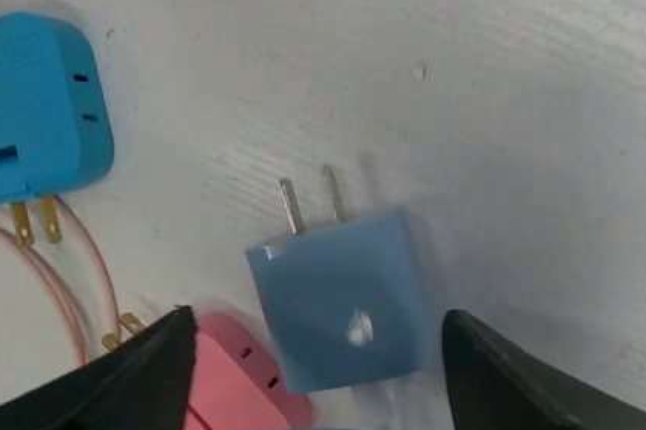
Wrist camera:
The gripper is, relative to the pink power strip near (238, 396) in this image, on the right.
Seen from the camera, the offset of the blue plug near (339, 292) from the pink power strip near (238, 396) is 3.1 cm to the right, 3.5 cm up and 3.1 cm back.
